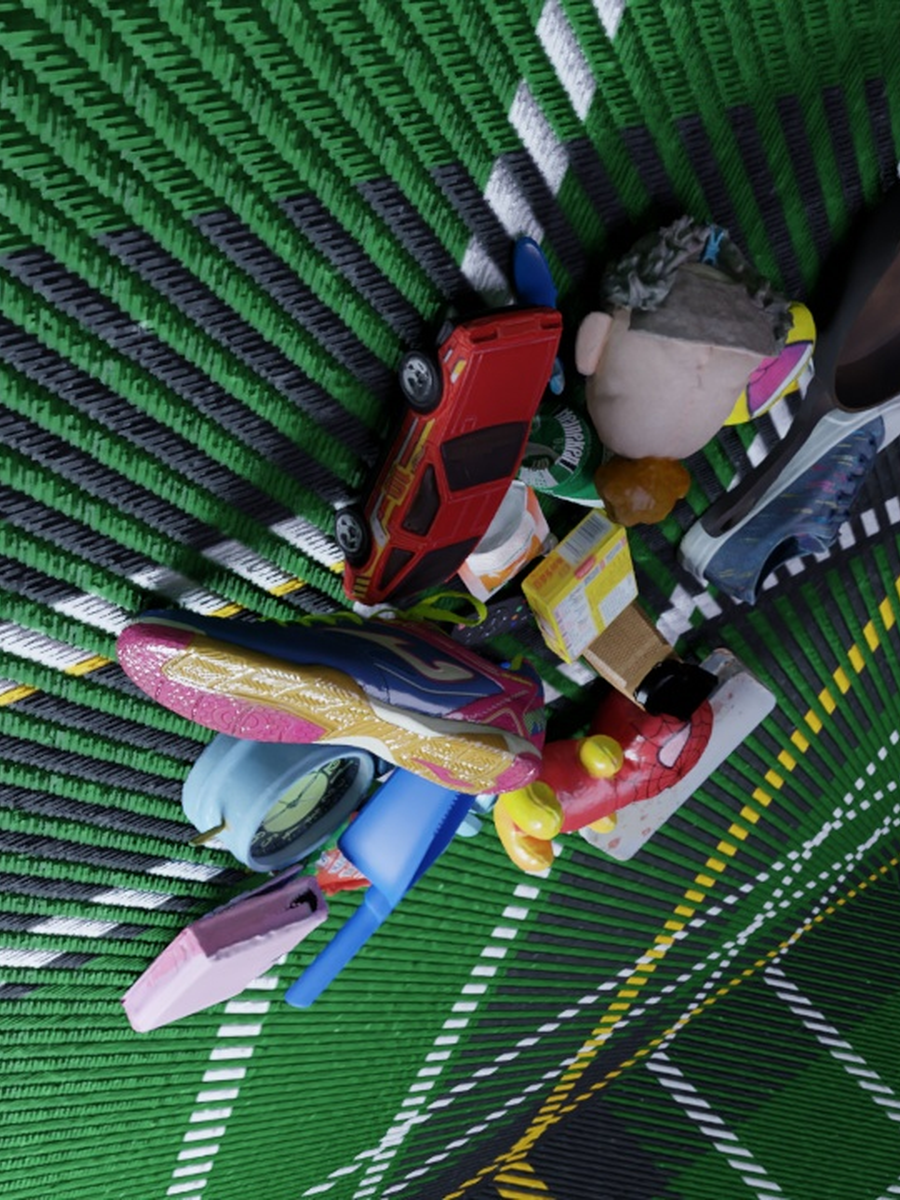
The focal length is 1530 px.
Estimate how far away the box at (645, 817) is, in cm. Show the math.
Edge pixels: (749, 670), (587, 842)
Physical size ~ 22.3 cm
Size in the image = sqrt((749 - 587)**2 + (842 - 670)**2) = 236 px
Distance = focal length * physical size / size in the image = 1530 * 22.3 / 236 = 144.6 cm
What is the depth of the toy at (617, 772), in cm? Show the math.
Edge pixels: (505, 850), (707, 696)
Physical size ~ 21.7 cm
Size in the image = sqrt((707 - 505)**2 + (850 - 696)**2) = 254 px
Distance = focal length * physical size / size in the image = 1530 * 21.7 / 254 = 130.7 cm
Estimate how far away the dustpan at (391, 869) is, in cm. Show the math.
Edge pixels: (454, 790), (284, 1001)
Physical size ~ 18.3 cm
Size in the image = sqrt((454 - 284)**2 + (1001 - 790)**2) = 271 px
Distance = focal length * physical size / size in the image = 1530 * 18.3 / 271 = 103.3 cm
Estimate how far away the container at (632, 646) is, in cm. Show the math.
Edge pixels: (655, 625), (602, 678)
Physical size ~ 5.9 cm
Size in the image = sqrt((655 - 602)**2 + (678 - 625)**2) = 75 px
Distance = focal length * physical size / size in the image = 1530 * 5.9 / 75 = 120.4 cm
